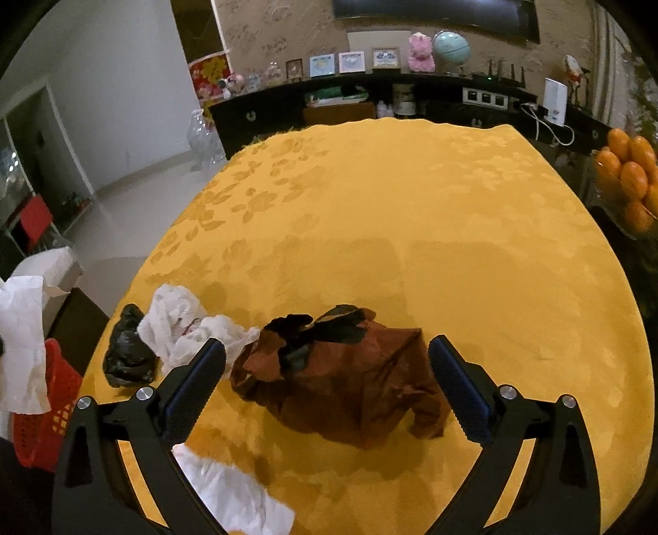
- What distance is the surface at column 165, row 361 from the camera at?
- Roughly 0.133 meters.
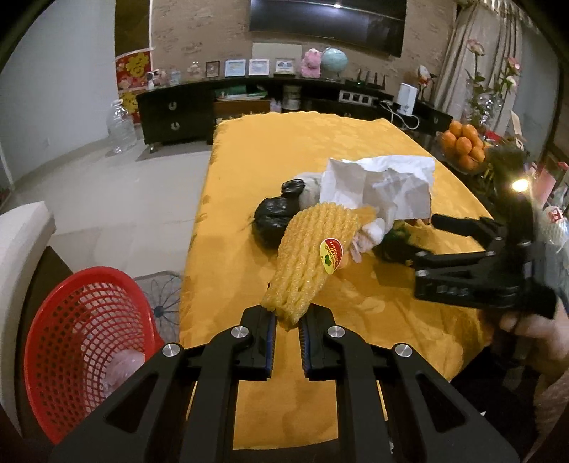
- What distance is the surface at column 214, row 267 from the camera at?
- Roughly 0.203 meters.
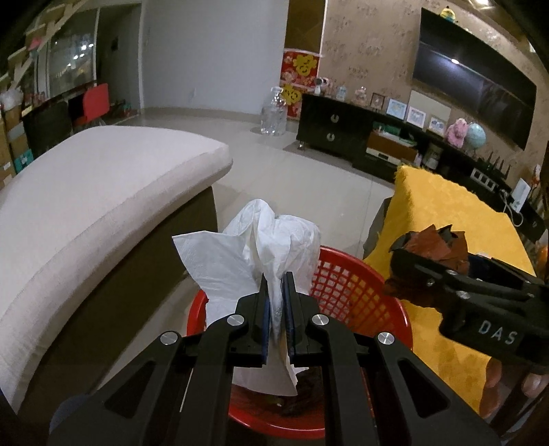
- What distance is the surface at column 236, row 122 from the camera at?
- Roughly 1.953 meters.
